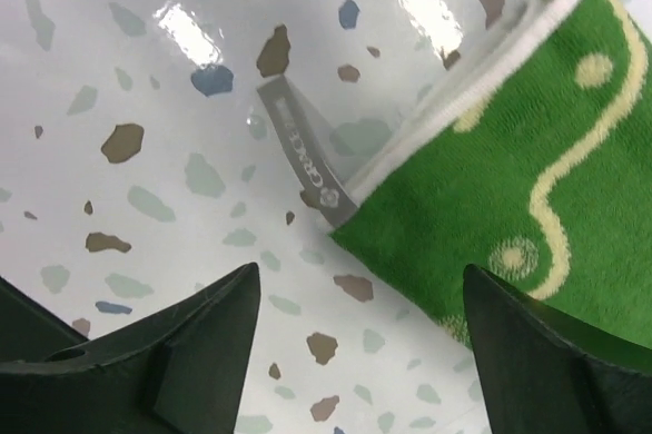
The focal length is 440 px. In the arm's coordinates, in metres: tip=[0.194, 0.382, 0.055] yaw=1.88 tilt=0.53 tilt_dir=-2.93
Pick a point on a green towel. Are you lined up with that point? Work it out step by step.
Green towel: pixel (562, 177)
Where the gripper would land: (357, 238)
Offset right in the picture ≈ 0.080 m
Offset up in the picture ≈ 0.026 m
Picture right, in the arm's axes = (cos(yaw), sin(yaw)) = (cos(1.88), sin(1.88)) = (-0.304, 0.953)
Picture up, in the arm's axes = (-sin(yaw), cos(yaw)) = (-0.953, -0.304)
Move = offset right × picture right + offset up × picture up = 0.080 × (-0.304, 0.953) + 0.026 × (-0.953, -0.304) = (-0.049, 0.068) m
New position = tip + move = (0.194, 0.382) + (-0.049, 0.068) = (0.145, 0.450) m
Length of the move = √((-0.049)² + 0.068²) = 0.084 m
Lined up (within 0.02 m)? 0.084 ≥ 0.02, so no
